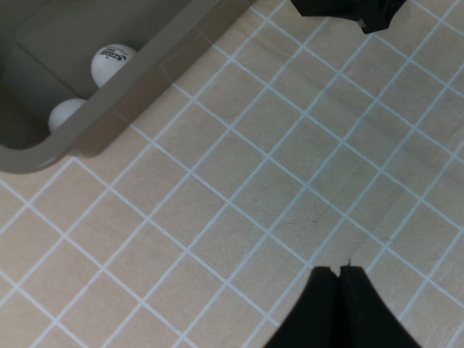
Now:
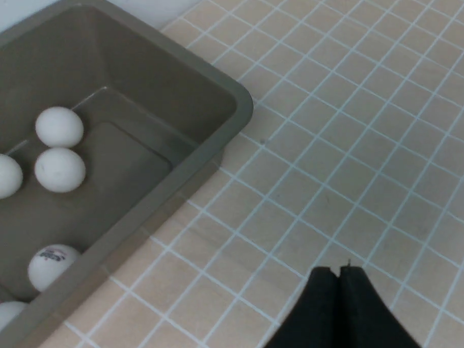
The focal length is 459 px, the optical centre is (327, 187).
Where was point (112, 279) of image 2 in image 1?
[175, 86]
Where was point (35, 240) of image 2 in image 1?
[94, 39]
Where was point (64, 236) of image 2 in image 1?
[124, 36]
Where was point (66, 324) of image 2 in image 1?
[133, 127]
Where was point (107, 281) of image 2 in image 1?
[170, 88]
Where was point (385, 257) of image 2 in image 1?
out of view
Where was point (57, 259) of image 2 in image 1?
[118, 58]
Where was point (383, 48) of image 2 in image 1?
out of view
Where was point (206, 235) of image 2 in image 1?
[271, 48]
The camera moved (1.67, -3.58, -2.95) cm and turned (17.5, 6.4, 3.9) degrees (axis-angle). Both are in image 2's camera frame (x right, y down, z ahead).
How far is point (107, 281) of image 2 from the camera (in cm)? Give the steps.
Same point in image 1: (170, 88)
Lens distortion: small
Corrected for the turn = (170, 88) rotated by (-17.5, -6.4, -3.9) degrees = (111, 242)
Parallax in y = 242 - 281 = -39 px
Pixels from centre = 242 - 187 = 55 px
Depth = (focal length * move down - pixels from centre * move ahead) / parallax = (459 * (-3.58) - 55 * (-2.95)) / (-39) = (-1643.22 - (-162.25)) / (-39) = -1480.97 / (-39) = 38.0 cm
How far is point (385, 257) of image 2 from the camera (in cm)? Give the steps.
Same point in image 1: out of view, so can't triangulate
Depth by eye ~ 43.4 cm
